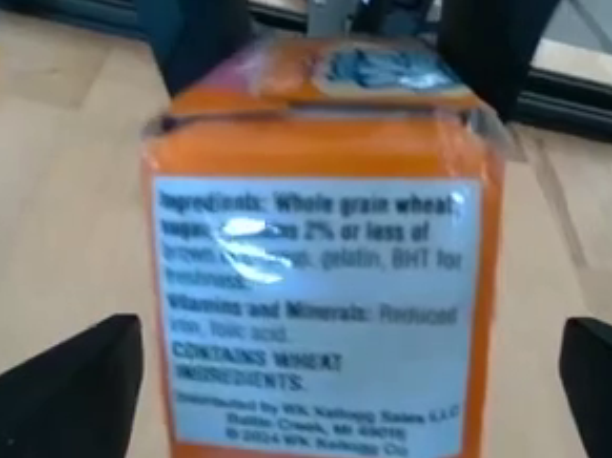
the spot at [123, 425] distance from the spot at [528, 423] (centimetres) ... 29
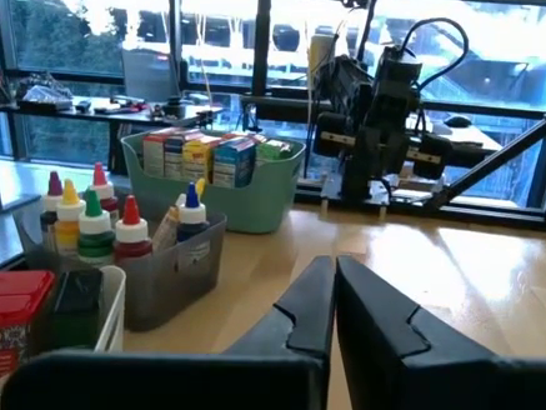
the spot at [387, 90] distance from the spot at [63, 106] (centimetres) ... 206
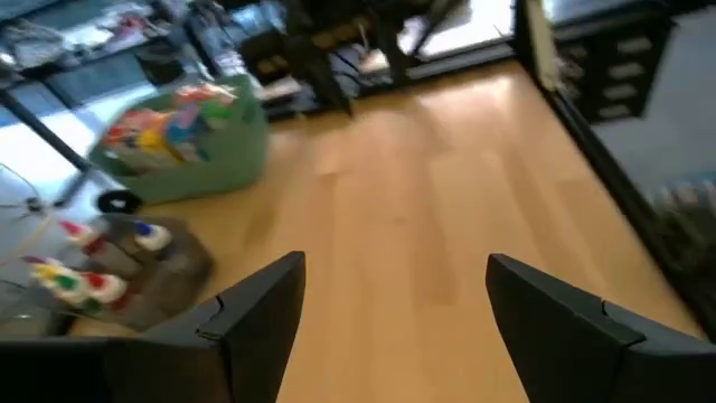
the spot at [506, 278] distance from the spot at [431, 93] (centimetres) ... 60
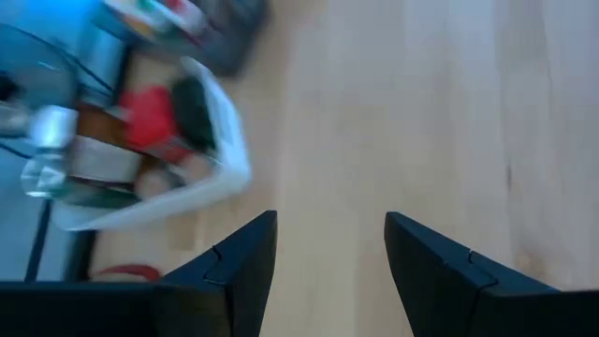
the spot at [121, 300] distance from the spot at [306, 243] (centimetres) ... 30
